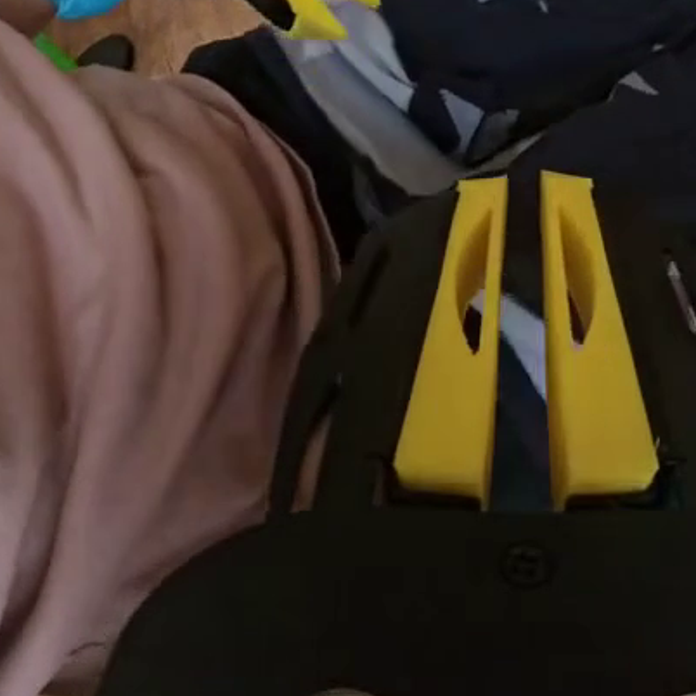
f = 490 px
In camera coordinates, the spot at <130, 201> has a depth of 33.1 cm.
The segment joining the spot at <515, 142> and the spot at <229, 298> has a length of 33.3 cm.
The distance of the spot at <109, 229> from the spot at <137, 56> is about 270.3 cm.
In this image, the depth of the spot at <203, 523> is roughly 34.3 cm.
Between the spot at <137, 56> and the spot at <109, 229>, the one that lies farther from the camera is the spot at <137, 56>.
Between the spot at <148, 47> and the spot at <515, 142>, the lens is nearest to the spot at <515, 142>.
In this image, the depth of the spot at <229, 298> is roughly 34.7 cm.
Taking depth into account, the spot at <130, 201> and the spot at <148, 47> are 267.0 cm apart.
